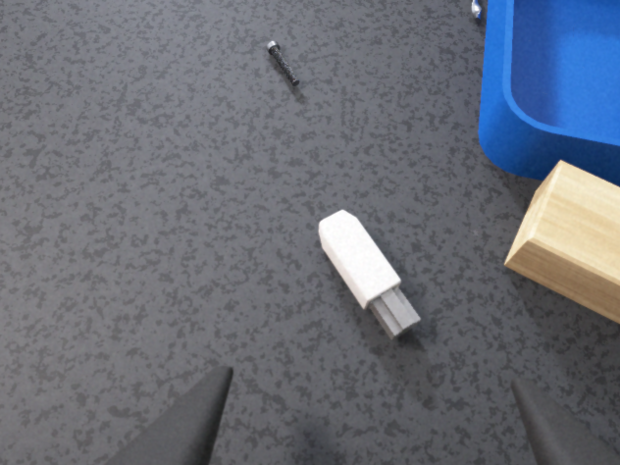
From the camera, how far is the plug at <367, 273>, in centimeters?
18.9 centimeters
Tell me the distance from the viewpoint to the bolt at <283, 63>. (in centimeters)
24.5 centimeters
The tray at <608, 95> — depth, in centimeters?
24.4 centimeters
